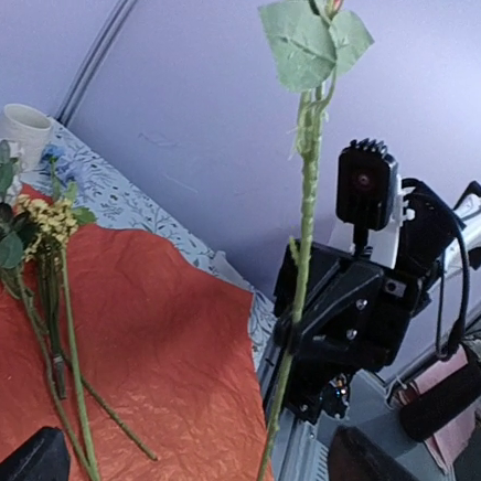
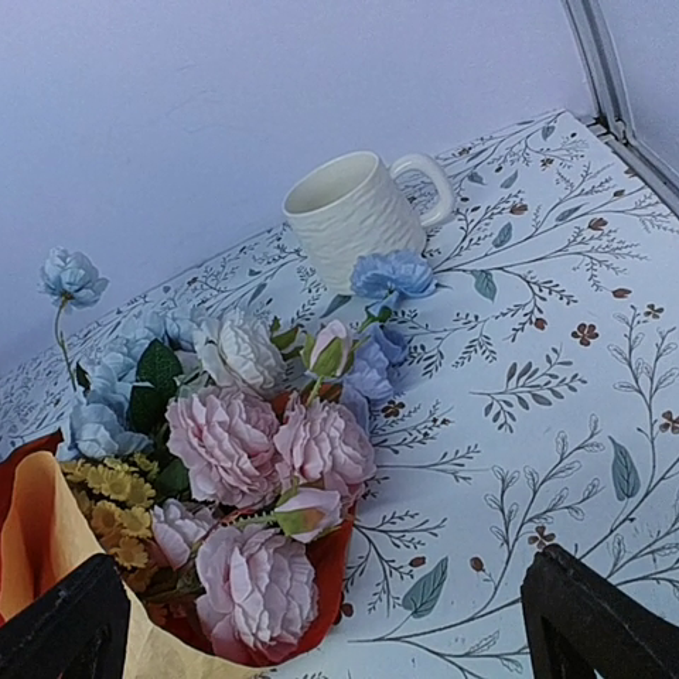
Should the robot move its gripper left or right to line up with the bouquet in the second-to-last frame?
left
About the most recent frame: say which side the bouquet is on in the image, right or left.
left
